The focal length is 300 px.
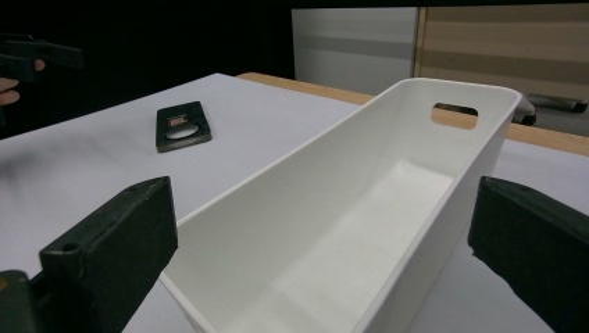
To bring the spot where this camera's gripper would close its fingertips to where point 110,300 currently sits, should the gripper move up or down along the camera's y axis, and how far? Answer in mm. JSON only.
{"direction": "down", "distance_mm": 22}

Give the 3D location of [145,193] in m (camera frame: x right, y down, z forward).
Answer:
(-0.039, 0.007, 0.078)

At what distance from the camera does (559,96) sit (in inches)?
44.80

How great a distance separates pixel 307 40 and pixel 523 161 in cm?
162.0

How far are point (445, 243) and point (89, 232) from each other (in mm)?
183

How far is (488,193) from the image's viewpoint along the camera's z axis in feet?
0.24

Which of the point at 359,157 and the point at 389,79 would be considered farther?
the point at 389,79

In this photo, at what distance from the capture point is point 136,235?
72mm

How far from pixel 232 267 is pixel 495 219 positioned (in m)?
0.15

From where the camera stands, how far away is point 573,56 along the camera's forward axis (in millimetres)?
1067

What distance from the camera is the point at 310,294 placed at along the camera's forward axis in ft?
0.68

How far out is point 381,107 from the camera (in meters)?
0.27

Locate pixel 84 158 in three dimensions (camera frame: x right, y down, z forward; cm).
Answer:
(-30.4, -1.1, 43.4)

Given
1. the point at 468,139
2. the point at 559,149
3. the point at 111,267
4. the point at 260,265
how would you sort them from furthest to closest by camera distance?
1. the point at 559,149
2. the point at 468,139
3. the point at 260,265
4. the point at 111,267

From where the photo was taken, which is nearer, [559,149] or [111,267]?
[111,267]

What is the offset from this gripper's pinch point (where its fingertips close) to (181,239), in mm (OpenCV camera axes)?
(-64, 29, 35)

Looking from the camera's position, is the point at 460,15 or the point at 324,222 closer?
the point at 324,222

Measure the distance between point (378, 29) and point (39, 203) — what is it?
1.52 metres

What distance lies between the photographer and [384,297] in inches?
4.21

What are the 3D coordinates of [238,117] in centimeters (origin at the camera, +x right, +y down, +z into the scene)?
(-9.3, -8.2, 50.7)

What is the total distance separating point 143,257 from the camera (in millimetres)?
76

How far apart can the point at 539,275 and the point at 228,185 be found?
0.30 metres

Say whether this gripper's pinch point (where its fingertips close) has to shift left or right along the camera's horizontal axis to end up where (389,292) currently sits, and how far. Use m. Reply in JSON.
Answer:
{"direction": "right", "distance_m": 0.026}

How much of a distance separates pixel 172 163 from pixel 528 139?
0.46 meters

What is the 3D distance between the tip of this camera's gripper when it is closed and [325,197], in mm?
129

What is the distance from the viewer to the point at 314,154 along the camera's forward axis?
21.0 centimetres

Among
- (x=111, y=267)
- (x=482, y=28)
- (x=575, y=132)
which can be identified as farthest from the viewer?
(x=575, y=132)
